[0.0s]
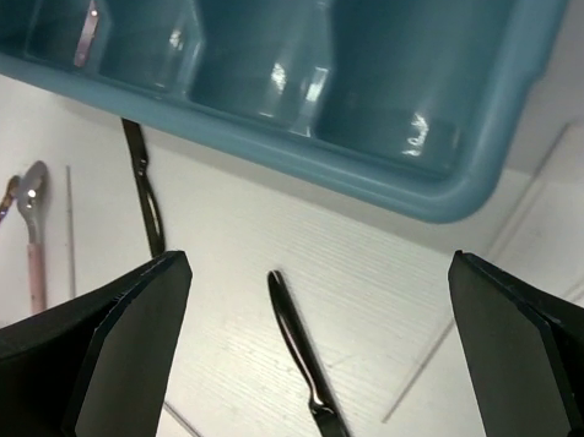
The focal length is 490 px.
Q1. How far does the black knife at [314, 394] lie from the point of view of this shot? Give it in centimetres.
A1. Close to 36.2 centimeters.

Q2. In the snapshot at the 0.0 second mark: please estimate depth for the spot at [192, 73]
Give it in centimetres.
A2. About 38.0 centimeters.

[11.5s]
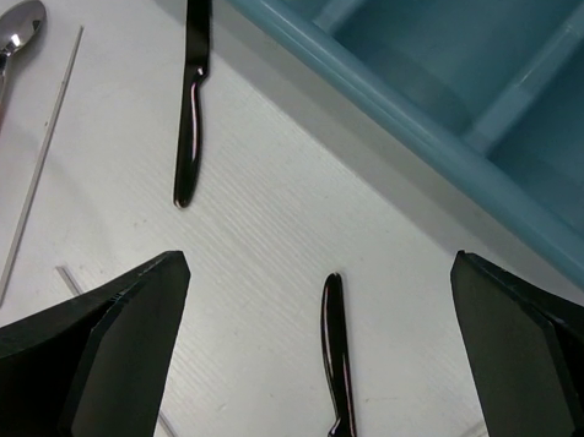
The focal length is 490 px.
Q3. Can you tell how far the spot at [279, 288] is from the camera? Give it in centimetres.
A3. I'd estimate 33.7 centimeters.

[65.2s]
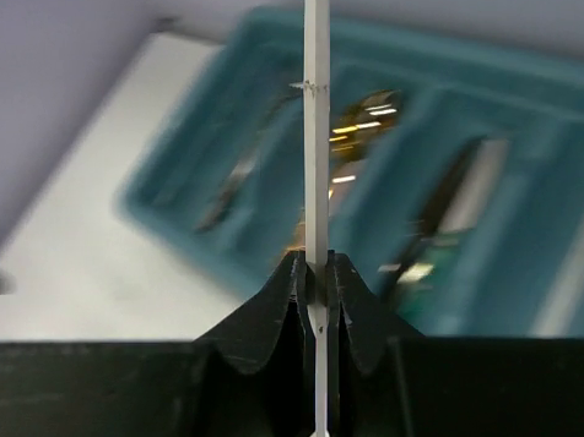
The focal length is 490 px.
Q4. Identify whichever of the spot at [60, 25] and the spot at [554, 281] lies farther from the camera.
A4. The spot at [60, 25] sits farther back.

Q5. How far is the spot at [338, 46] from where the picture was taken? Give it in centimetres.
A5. It's 49.5 centimeters away.

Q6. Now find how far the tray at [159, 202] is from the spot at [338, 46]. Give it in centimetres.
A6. I'd say 27.6 centimeters.

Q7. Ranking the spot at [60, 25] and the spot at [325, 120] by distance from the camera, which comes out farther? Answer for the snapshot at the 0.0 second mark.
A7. The spot at [60, 25], it's more distant.

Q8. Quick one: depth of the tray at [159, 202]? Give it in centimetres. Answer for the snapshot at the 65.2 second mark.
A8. 58.6 centimeters from the camera.

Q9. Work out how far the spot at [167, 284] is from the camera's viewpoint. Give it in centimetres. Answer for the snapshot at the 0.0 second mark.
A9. 13.3 centimeters.

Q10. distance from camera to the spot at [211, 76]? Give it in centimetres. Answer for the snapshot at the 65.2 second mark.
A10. About 58.1 centimeters.

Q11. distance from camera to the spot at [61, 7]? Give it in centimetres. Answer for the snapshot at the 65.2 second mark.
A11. It's 74.7 centimeters away.

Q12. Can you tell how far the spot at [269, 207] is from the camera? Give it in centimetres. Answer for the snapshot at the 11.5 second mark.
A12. Depth: 34.6 centimeters.

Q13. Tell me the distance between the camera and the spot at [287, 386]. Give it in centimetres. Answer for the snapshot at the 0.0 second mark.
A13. 37.7 centimeters.

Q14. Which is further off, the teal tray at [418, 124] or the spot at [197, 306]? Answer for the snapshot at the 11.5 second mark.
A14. The spot at [197, 306] is farther.

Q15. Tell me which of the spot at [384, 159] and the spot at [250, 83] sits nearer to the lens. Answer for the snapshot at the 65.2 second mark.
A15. The spot at [384, 159] is closest.

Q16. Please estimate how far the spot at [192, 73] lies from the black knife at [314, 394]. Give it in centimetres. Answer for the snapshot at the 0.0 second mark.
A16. Roughly 26.3 centimeters in a straight line.

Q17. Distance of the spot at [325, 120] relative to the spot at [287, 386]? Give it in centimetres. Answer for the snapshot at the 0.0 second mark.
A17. Around 20.4 centimeters, point to point.

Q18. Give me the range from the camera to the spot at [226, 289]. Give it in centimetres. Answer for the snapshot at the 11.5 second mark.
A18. Roughly 34.4 centimeters.

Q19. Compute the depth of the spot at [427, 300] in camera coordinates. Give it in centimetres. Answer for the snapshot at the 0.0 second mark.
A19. Close to 32.7 centimeters.

